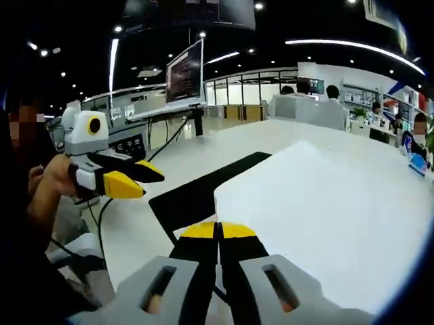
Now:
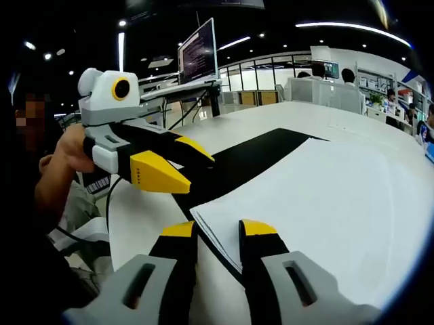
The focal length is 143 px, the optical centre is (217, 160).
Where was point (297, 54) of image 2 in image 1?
[284, 70]
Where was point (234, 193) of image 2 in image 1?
[209, 219]
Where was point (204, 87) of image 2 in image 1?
[188, 110]
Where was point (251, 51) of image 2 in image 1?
[239, 65]
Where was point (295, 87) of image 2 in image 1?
[279, 104]
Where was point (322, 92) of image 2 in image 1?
[305, 109]
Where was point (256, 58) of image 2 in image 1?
[244, 73]
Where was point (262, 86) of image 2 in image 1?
[247, 100]
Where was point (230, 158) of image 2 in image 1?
[208, 185]
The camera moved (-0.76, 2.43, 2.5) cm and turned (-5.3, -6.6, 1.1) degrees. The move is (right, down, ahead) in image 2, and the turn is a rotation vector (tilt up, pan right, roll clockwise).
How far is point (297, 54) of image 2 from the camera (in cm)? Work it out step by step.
In image 1: (284, 70)
Lens distortion: too large to triangulate
Depth by eye ≈ 352.9 cm
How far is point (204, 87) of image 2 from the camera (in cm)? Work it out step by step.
In image 1: (188, 110)
Lens distortion: too large to triangulate
Depth by eye ≈ 40.9 cm
